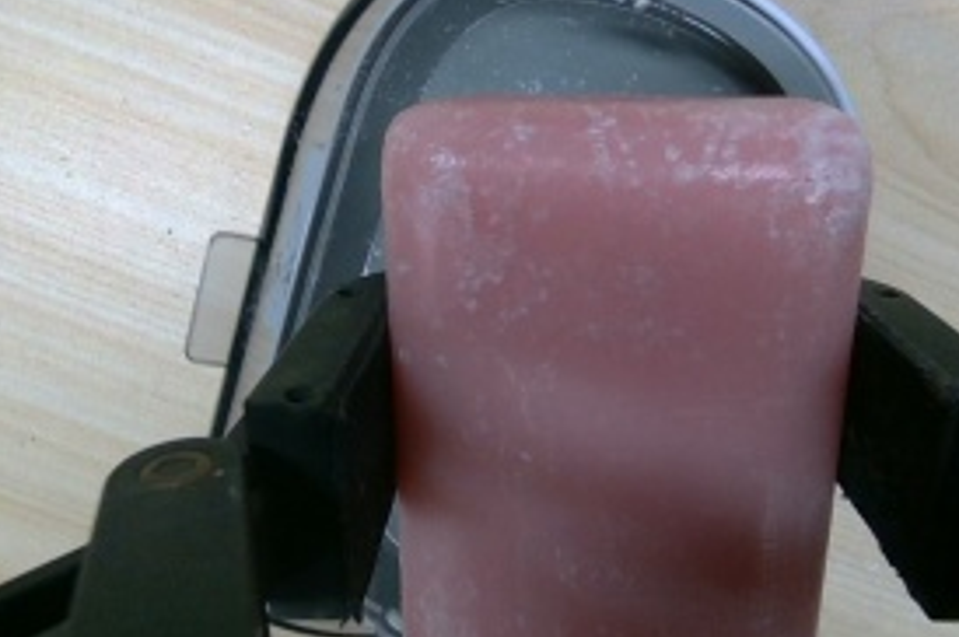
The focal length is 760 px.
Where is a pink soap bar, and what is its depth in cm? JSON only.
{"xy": [624, 236], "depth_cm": 6.9}
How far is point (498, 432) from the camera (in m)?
0.074
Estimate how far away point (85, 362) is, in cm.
18.5
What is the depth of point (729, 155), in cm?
6.9
